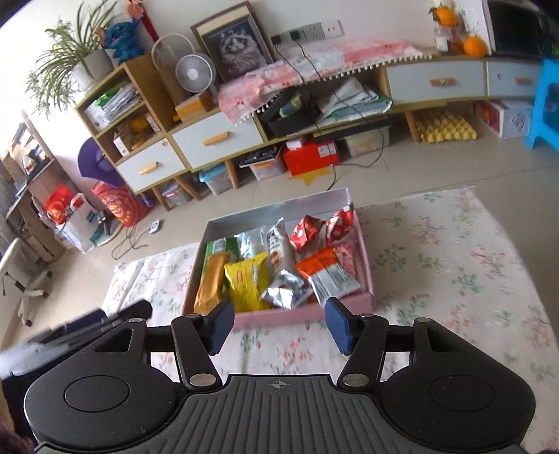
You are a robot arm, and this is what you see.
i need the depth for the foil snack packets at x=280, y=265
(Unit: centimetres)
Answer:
Approximately 32.3 centimetres
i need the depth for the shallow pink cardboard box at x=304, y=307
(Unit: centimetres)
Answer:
Approximately 27.2 centimetres
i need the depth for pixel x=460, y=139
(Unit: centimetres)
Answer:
Approximately 86.3 centimetres
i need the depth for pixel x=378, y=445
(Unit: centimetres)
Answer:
Approximately 3.5 centimetres
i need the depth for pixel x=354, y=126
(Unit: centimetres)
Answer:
Approximately 90.2 centimetres
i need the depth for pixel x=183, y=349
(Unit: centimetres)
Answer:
Approximately 7.0 centimetres
